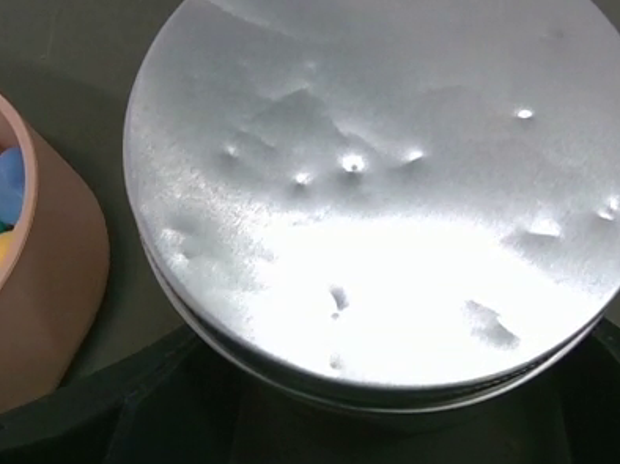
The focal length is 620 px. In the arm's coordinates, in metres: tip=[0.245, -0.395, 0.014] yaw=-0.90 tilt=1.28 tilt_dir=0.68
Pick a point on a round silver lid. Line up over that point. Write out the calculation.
Round silver lid: pixel (392, 145)
Going straight down, the gripper lands at: (399, 316)
Offset right in the image ≈ 0.003 m
Offset up in the image ≈ 0.007 m
Image right, in the arm's axes = (cos(yaw), sin(yaw)) = (cos(-0.90), sin(-0.90)) = (0.622, -0.783)
Image up, in the arm's axes = (-sin(yaw), cos(yaw)) = (0.783, 0.622)
Move = offset right · image right + offset up · image up = 0.003 · (0.622, -0.783) + 0.007 · (0.783, 0.622) = (0.007, 0.002) m
New position = tip + move = (0.245, -0.395) + (0.007, 0.002) = (0.252, -0.393) m
Distance to move = √(0.007² + 0.002²) = 0.007 m
Already lined up (within 0.02 m)? 0.007 < 0.02, so yes
